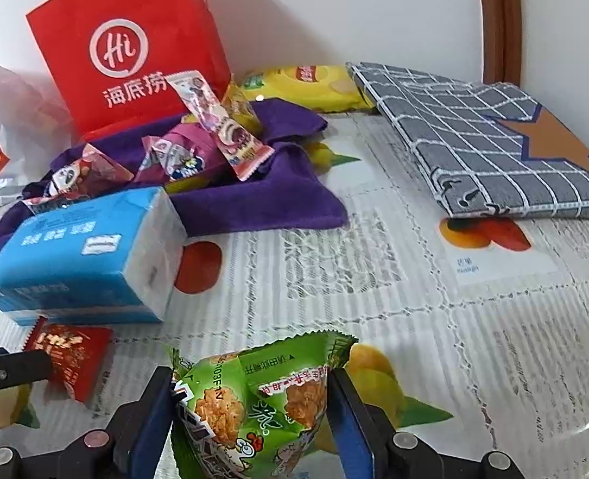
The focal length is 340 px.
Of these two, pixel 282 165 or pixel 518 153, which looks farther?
pixel 518 153

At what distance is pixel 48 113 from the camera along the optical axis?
39.2cm

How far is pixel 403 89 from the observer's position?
37.1 centimetres

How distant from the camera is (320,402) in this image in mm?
88

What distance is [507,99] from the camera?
37.5 centimetres

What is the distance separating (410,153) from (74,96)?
43.4 cm

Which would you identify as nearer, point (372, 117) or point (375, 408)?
point (375, 408)

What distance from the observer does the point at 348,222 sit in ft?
0.832

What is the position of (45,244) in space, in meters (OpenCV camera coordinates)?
(-0.175, -0.003, 0.190)

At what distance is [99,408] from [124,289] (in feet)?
0.250

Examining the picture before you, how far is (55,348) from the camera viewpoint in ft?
0.543

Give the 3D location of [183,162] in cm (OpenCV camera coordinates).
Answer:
(-9.5, -7.0, 27.9)

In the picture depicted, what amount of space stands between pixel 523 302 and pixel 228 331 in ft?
0.637

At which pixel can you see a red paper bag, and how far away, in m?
[130,46], 0.332 m

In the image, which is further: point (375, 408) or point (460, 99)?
point (460, 99)

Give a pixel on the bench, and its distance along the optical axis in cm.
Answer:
[488, 301], 18.6 cm

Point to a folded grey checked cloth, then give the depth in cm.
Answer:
(494, 144), 29.7 cm

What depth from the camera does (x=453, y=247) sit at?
0.724 feet

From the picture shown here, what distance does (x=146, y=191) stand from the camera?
0.219m

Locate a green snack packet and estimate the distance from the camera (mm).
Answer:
[260, 421], 79 mm

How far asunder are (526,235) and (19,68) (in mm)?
765

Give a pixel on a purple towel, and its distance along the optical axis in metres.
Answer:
(260, 203), 0.246 metres
